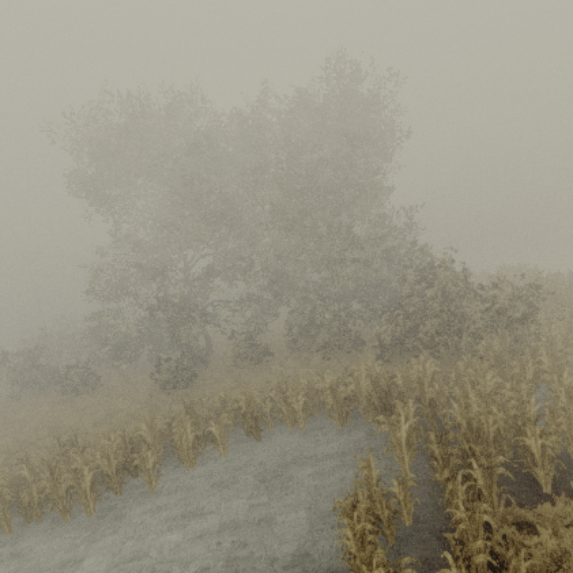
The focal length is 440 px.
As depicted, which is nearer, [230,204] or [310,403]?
[310,403]

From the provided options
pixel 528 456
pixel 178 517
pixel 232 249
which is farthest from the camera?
pixel 232 249

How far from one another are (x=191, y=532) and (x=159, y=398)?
36.6 ft

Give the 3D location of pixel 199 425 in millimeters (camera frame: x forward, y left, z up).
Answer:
(15968, 3151, -5056)

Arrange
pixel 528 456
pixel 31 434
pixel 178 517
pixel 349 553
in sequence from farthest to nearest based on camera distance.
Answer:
pixel 31 434, pixel 178 517, pixel 528 456, pixel 349 553

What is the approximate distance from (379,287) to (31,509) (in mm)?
19056

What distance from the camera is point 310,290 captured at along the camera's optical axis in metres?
25.6

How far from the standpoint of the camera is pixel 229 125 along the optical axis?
28.8 meters

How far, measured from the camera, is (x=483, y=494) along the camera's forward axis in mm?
9059

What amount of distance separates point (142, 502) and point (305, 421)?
590cm

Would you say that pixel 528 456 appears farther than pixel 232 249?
No

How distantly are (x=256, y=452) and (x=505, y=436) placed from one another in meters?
8.02

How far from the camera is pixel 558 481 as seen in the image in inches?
399

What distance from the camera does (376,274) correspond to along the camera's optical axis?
81.6 feet

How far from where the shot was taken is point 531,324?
58.1 ft

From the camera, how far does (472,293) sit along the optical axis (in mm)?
19262

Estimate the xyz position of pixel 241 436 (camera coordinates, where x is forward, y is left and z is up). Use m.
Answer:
(16.74, 1.70, -5.73)

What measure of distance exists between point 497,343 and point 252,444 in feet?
32.1

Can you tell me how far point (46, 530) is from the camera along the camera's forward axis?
1317 cm

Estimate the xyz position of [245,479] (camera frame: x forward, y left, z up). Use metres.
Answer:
(13.53, 1.25, -5.99)

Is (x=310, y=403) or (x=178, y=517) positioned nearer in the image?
(x=178, y=517)

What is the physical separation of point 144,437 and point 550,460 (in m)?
12.5
